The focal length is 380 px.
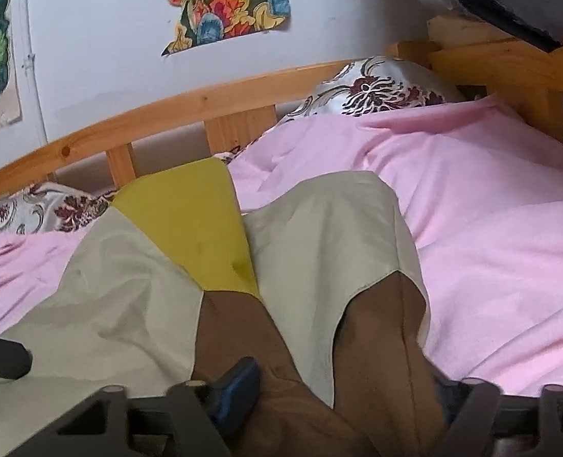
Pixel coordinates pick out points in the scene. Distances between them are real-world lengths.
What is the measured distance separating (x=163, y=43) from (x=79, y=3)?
0.745 ft

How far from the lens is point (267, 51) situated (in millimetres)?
637

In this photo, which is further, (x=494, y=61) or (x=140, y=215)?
(x=494, y=61)

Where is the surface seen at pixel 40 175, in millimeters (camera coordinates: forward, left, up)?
(635, 475, 118)

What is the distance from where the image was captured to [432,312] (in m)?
0.175

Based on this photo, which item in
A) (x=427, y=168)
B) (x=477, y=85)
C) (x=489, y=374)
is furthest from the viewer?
(x=477, y=85)

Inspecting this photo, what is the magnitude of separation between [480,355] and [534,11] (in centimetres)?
22.2

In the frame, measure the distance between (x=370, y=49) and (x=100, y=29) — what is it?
51.7 centimetres

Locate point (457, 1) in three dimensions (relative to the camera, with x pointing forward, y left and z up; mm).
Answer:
(275, -148, 214)

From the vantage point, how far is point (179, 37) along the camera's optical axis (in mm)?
625

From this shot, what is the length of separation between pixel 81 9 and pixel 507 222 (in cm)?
80.6

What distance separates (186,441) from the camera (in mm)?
64

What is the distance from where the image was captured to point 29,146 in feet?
2.247

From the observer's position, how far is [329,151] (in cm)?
35.5

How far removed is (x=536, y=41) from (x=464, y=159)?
0.121m

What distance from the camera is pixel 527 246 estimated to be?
177 millimetres

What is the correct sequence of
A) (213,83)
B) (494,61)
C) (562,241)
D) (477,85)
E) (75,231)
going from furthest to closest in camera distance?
(213,83), (75,231), (477,85), (494,61), (562,241)

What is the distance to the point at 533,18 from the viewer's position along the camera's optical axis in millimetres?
187

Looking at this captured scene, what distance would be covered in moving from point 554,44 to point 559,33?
0.109 feet

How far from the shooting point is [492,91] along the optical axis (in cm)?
37.0

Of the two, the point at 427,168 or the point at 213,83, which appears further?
the point at 213,83

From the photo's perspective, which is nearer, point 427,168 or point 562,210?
point 562,210

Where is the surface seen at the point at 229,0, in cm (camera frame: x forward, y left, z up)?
(60.3, 10.8, 41.9)
